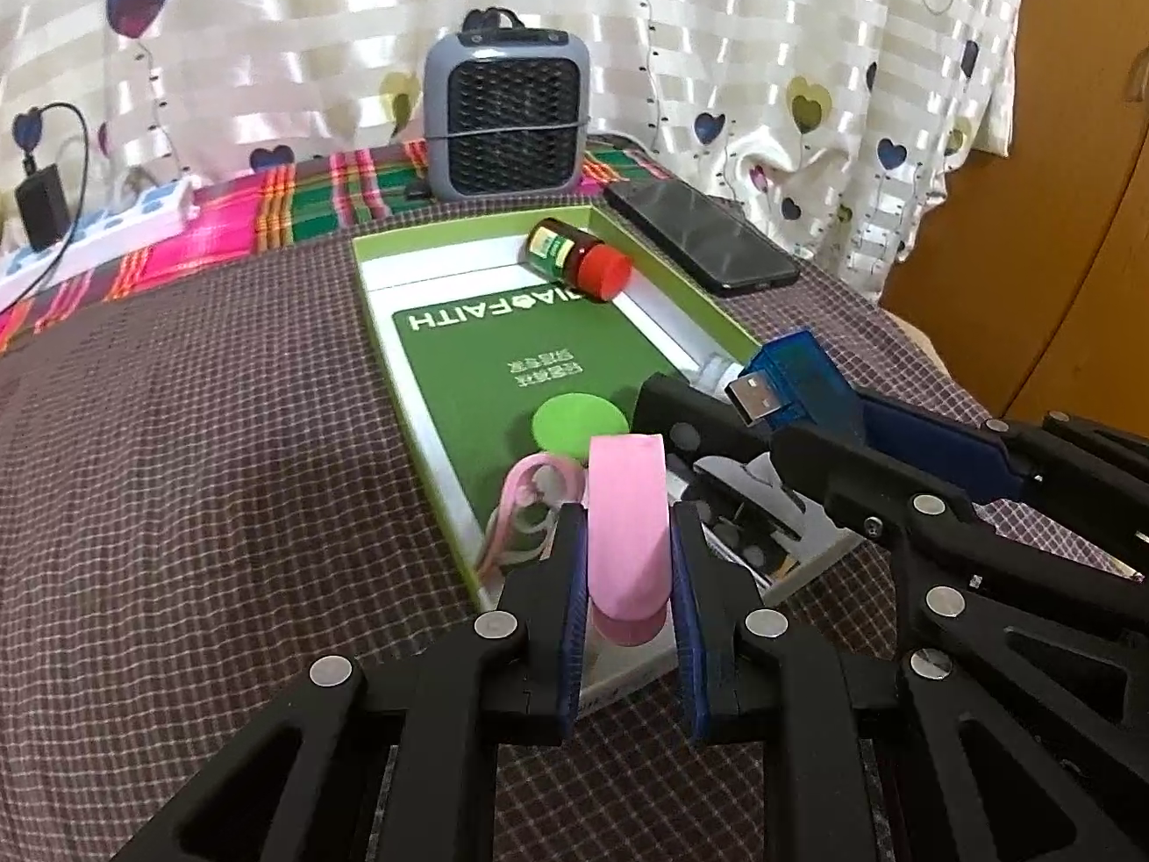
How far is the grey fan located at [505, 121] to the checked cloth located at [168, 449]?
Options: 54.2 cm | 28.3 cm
28.3 cm
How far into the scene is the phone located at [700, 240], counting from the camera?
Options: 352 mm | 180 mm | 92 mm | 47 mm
352 mm
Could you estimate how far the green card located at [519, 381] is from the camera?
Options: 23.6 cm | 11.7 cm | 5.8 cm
23.6 cm
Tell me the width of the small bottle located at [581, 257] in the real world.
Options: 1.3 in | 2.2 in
1.3 in
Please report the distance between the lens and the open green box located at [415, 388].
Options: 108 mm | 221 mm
221 mm
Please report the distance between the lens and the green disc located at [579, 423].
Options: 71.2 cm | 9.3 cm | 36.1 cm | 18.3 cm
18.3 cm
